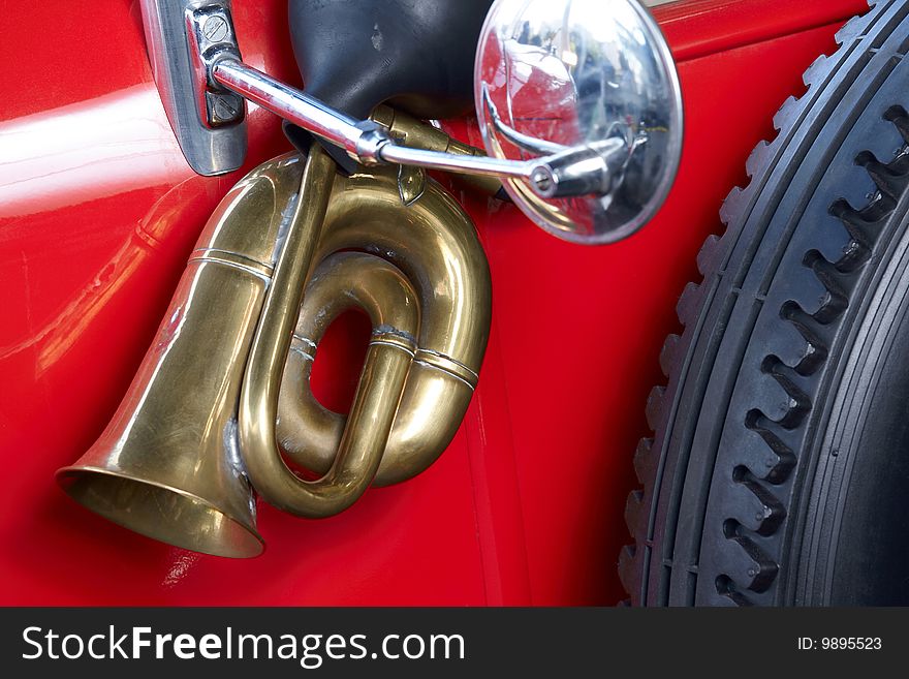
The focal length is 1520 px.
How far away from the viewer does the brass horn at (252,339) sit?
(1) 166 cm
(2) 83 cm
2

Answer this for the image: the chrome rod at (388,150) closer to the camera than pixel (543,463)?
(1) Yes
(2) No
1

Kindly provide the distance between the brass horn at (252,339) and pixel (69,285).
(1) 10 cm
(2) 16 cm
1

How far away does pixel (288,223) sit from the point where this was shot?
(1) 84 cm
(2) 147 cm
1

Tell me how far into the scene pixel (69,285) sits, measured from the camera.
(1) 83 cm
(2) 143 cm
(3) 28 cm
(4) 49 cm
1

